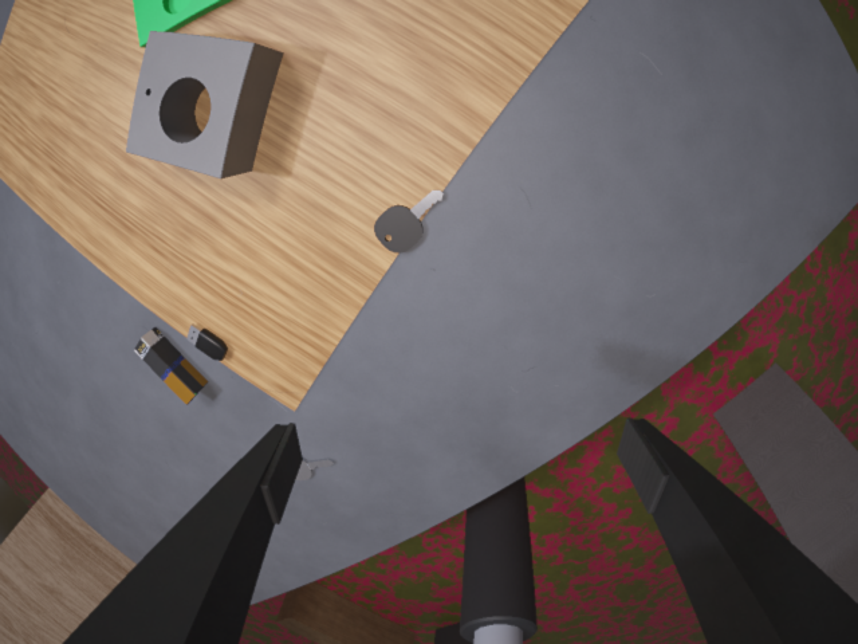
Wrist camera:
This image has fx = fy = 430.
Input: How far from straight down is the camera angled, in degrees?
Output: 26 deg
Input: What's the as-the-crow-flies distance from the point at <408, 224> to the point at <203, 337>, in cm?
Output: 16.5 cm
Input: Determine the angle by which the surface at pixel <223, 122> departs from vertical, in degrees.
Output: 90 deg
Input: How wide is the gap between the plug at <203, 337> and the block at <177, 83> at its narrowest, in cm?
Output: 11.5 cm
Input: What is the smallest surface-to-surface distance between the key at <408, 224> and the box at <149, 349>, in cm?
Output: 17.9 cm
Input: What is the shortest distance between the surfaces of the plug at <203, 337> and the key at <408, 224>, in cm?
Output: 13.6 cm
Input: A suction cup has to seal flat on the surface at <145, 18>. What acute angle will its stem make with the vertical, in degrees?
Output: 0 deg
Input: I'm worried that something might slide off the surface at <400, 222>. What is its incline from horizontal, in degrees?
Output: 0 deg
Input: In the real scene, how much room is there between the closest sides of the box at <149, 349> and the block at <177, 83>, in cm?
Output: 13.5 cm
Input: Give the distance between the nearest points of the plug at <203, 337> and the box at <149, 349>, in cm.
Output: 2.3 cm
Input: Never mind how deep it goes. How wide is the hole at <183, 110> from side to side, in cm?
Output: 3.6 cm
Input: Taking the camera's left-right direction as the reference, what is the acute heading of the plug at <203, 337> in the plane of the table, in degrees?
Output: 33 deg
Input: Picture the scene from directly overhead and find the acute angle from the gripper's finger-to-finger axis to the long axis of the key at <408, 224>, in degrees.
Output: 41 deg
